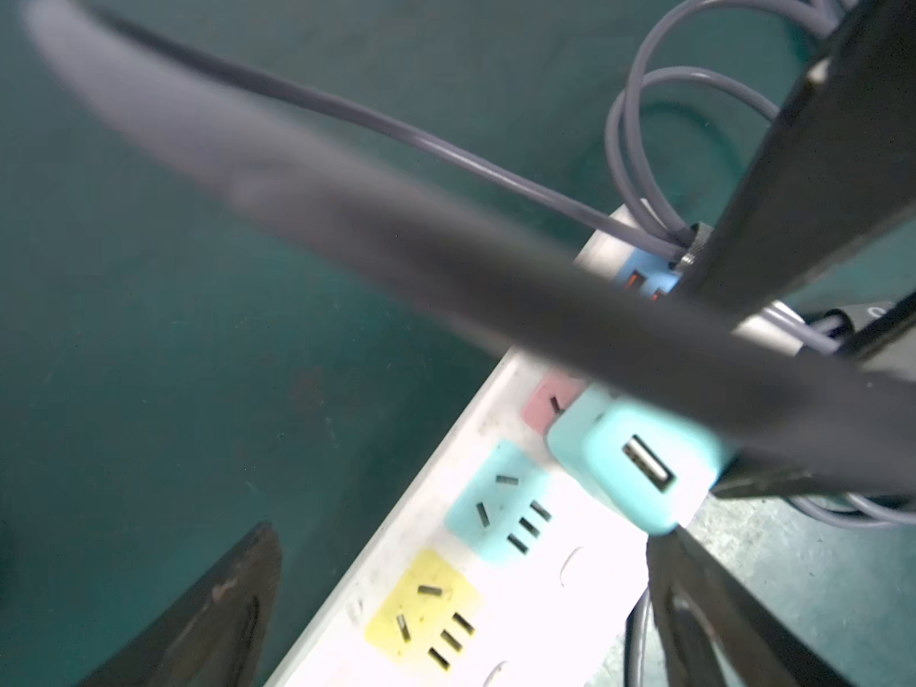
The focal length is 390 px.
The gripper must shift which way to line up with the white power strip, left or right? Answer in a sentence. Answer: The answer is right.
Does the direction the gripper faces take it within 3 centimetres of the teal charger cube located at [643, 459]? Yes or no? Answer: No
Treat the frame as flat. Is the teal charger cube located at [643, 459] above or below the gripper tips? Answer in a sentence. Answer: The teal charger cube located at [643, 459] appears above the gripper tips in the frame.
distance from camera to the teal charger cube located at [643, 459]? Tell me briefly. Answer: Around 8.5 centimetres.
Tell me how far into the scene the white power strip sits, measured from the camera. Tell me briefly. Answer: 12.1 centimetres from the camera.
